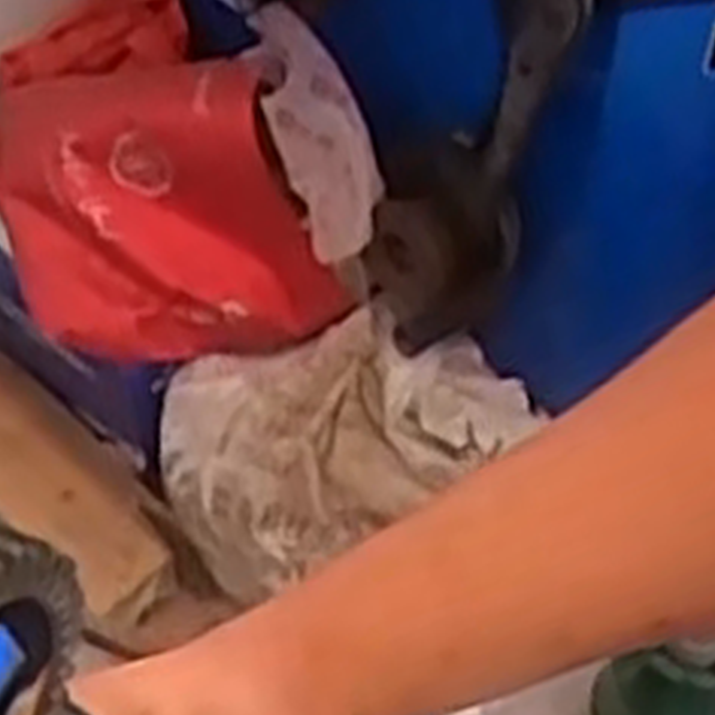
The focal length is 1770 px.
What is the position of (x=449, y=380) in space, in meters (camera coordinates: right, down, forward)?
(0.077, 0.019, 1.491)

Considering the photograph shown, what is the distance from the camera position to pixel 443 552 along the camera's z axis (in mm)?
492

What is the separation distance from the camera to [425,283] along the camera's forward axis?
4.618 feet

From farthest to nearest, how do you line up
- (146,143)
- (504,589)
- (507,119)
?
1. (146,143)
2. (507,119)
3. (504,589)

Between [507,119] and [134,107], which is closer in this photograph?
[507,119]

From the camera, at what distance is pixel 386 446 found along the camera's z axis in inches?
58.50

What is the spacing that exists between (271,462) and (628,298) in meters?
0.326

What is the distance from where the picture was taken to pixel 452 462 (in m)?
1.509

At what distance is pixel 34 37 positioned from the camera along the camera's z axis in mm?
1515

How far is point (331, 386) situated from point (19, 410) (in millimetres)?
374

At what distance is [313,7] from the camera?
4.382ft

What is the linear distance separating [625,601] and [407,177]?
3.028ft

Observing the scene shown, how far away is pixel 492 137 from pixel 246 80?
23.2cm

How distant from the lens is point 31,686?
1.192 feet

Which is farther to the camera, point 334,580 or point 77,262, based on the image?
point 77,262

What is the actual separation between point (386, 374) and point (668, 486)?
99.1 centimetres

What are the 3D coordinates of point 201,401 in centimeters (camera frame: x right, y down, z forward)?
(-13.0, 3.7, 147.8)

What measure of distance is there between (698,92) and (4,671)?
97.7 centimetres

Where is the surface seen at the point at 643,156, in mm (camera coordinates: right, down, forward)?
(210, -147, 1320)

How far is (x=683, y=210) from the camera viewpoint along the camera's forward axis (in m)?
1.423

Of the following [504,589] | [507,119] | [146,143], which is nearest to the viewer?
[504,589]

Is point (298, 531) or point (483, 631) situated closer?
point (483, 631)

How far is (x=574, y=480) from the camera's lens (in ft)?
1.609
